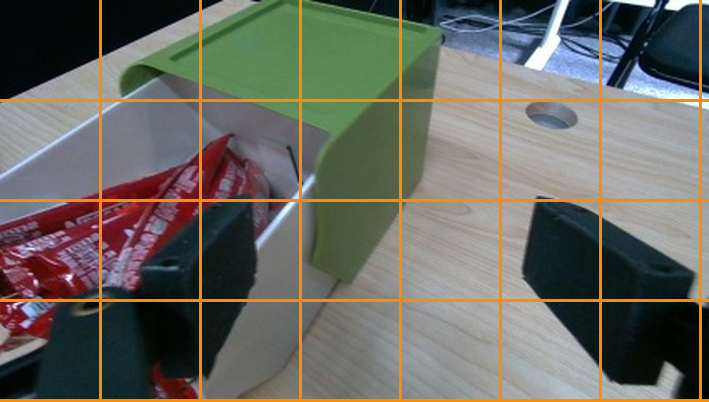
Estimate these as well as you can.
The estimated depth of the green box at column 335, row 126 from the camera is 0.160 metres.
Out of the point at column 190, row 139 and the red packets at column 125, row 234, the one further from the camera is the point at column 190, row 139.
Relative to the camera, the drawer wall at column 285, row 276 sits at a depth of 0.170 metres.
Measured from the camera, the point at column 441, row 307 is 0.238 metres away.
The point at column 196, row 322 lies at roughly 0.066 metres from the camera.
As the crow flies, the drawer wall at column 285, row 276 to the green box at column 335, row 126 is 0.073 metres.
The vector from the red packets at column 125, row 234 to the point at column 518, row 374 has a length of 0.228 metres.
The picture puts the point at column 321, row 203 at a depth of 0.167 metres.
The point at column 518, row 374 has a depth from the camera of 0.209 metres.
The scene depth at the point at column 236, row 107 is 0.226 metres.
